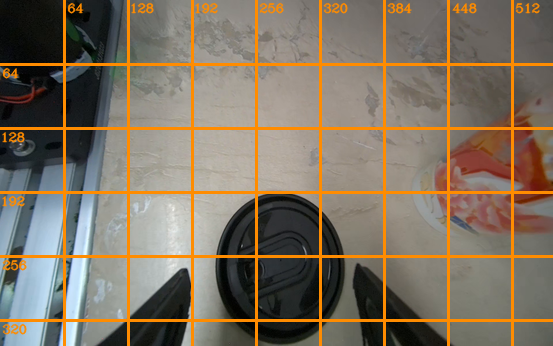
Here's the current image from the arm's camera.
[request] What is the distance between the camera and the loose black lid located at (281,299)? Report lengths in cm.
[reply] 11.7 centimeters.
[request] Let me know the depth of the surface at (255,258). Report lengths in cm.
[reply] 12.1 centimeters.
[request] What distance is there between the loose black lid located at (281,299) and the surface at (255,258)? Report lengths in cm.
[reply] 2.7 centimeters.
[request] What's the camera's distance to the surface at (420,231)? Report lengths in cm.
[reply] 16.1 centimeters.
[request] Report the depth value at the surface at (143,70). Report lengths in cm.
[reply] 19.6 centimeters.
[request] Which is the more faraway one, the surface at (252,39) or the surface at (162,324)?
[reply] The surface at (252,39).
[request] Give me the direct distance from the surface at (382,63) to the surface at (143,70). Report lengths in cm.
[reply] 26.8 centimeters.
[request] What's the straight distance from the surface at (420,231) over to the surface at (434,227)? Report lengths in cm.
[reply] 1.2 centimeters.
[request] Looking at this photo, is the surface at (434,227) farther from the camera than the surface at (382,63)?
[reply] No.
